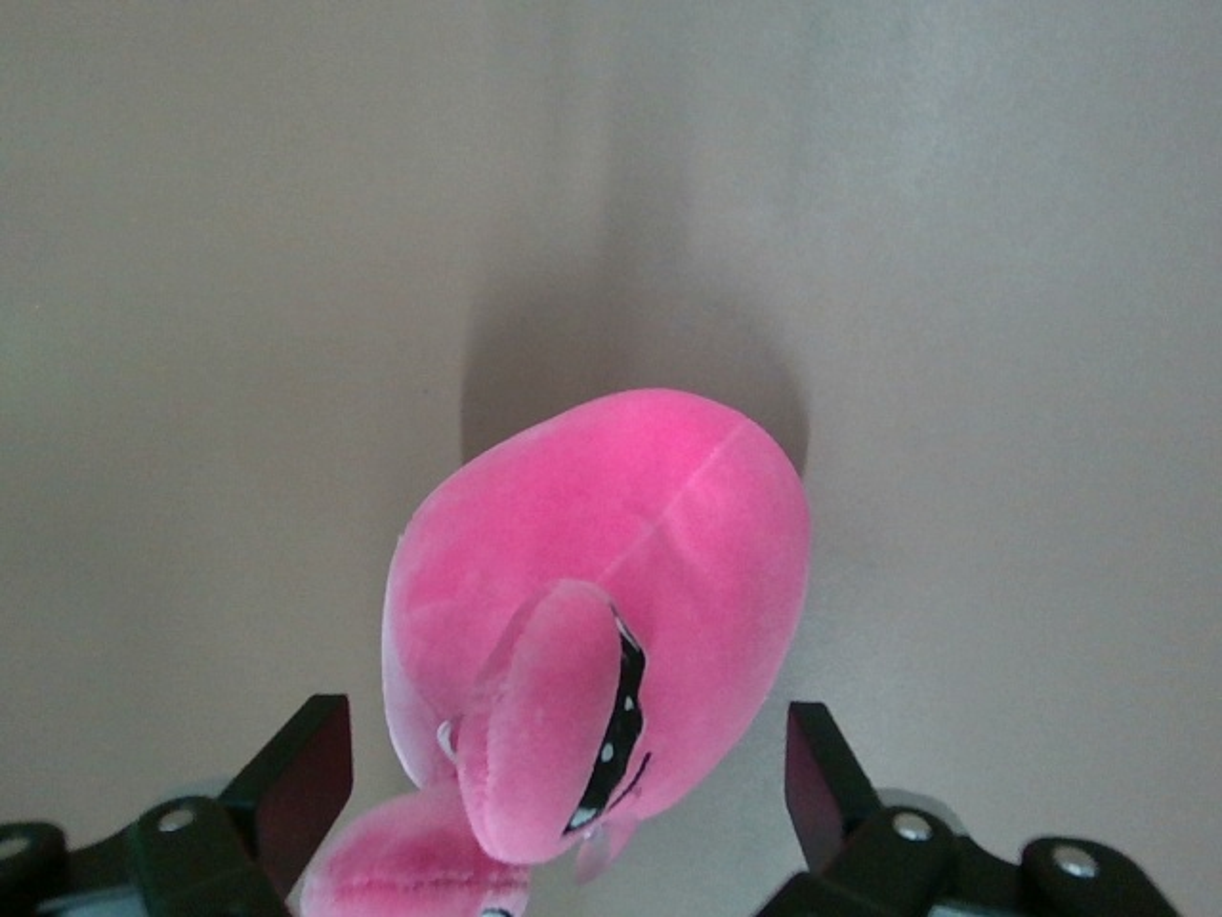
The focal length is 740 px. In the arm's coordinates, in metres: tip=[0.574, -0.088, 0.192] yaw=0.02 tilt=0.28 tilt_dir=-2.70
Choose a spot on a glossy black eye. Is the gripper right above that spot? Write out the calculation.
Glossy black eye: pixel (625, 725)
Spot straight below the gripper: (569, 746)
Offset right in the image ≈ 0.009 m
Offset up in the image ≈ -0.002 m
Image right, in the arm's axes = (cos(yaw), sin(yaw)) = (cos(0.02), sin(0.02)) = (1.000, 0.020)
Image up, in the arm's axes = (-sin(yaw), cos(yaw)) = (-0.020, 1.000)
Move = offset right × image right + offset up × image up = 0.009 × (1.000, 0.020) + (-0.002) × (-0.020, 1.000) = (0.009, -0.002) m
New position = tip + move = (0.574, -0.088) + (0.009, -0.002) = (0.583, -0.090) m
Distance to move = √(0.009² + (-0.002)²) = 0.009 m
Lined up (within 0.02 m)? 0.009 < 0.02, so yes
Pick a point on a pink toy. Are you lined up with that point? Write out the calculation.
Pink toy: pixel (596, 591)
Spot straight below the gripper: (569, 746)
Offset right in the image ≈ 0.003 m
Offset up in the image ≈ 0.031 m
Image right, in the arm's axes = (cos(yaw), sin(yaw)) = (cos(0.02), sin(0.02)) = (1.000, 0.020)
Image up, in the arm's axes = (-sin(yaw), cos(yaw)) = (-0.020, 1.000)
Move = offset right × image right + offset up × image up = 0.003 × (1.000, 0.020) + 0.031 × (-0.020, 1.000) = (0.002, 0.031) m
New position = tip + move = (0.574, -0.088) + (0.002, 0.031) = (0.576, -0.057) m
Distance to move = √(0.002² + 0.031²) = 0.031 m
Lined up (within 0.02 m)? 0.031 ≥ 0.02, so no
